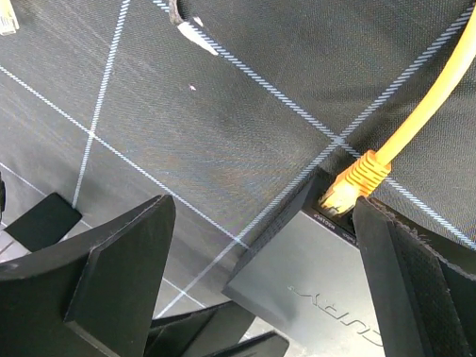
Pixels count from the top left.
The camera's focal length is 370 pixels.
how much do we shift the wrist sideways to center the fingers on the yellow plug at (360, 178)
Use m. 0.038 to the right
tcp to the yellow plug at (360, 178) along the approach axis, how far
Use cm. 0.6
